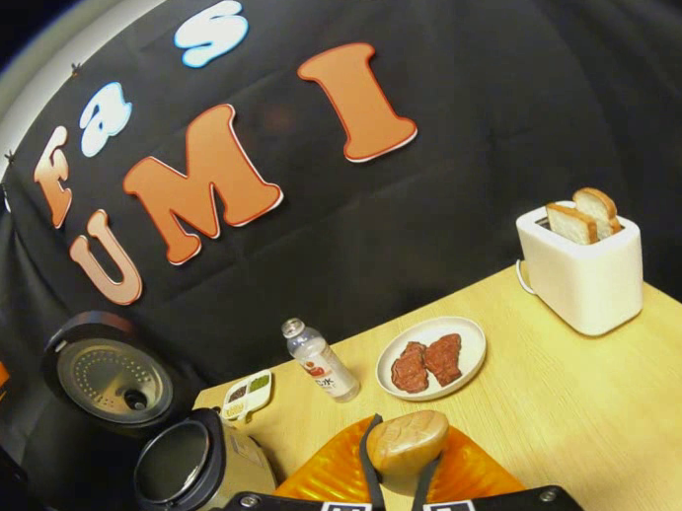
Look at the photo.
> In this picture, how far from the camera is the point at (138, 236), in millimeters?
743 millimetres
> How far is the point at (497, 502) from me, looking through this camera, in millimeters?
52 millimetres
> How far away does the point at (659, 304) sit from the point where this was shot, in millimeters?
280 millimetres
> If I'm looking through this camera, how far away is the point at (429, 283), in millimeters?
721 millimetres
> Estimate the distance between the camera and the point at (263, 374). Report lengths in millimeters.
768 millimetres
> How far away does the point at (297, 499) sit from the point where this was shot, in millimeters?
64 millimetres
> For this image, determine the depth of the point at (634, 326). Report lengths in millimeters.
289 millimetres
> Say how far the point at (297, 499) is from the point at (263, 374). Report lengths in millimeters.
780 millimetres
